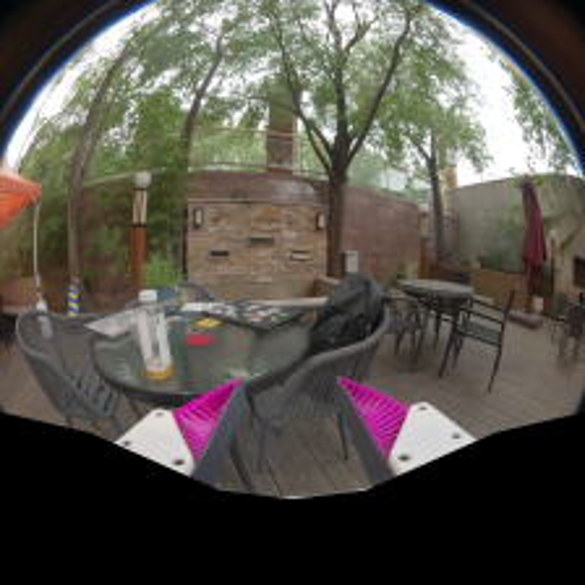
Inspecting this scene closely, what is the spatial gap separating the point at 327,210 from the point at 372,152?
1889 mm

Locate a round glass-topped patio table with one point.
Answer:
(249, 340)

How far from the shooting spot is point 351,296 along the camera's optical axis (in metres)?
0.923

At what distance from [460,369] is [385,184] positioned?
14.108 feet

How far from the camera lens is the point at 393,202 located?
185.14 inches

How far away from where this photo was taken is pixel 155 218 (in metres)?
2.587

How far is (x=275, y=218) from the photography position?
12.409ft

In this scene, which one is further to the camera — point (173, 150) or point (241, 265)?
point (241, 265)

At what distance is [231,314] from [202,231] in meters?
2.962

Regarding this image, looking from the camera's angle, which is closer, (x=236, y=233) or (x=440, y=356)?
(x=440, y=356)

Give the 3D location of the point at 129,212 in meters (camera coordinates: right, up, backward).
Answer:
(-2.432, 1.152, -2.558)

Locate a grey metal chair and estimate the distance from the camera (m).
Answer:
(314, 387), 0.699 m

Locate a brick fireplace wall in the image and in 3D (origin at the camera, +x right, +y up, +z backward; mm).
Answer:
(262, 236), at (-528, 918, -3753)

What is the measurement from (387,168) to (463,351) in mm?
4318

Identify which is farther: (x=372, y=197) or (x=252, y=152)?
(x=372, y=197)

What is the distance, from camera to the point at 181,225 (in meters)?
3.066

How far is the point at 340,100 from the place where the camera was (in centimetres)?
309.5

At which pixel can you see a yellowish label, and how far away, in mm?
(155, 343), 406 mm

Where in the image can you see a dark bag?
(343, 314)

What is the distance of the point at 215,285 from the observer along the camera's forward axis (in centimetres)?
360.2

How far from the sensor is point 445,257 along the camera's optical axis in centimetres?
519.9

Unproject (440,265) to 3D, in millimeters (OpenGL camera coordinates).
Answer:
(3647, 641, -4821)
